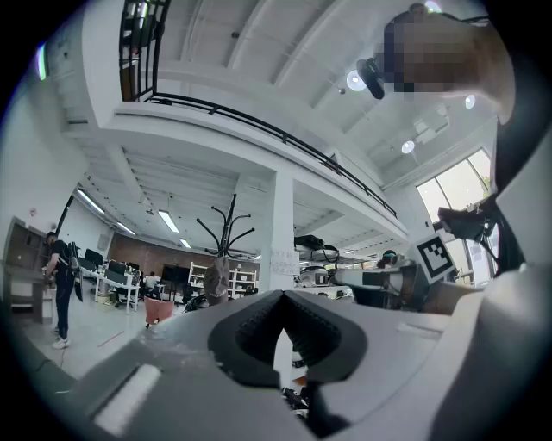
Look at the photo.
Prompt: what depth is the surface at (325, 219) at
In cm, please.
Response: 268

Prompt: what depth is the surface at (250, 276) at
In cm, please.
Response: 525

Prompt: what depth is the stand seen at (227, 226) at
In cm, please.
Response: 80

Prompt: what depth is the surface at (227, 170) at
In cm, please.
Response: 169

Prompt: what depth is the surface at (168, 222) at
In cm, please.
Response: 229

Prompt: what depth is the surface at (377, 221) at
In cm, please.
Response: 235

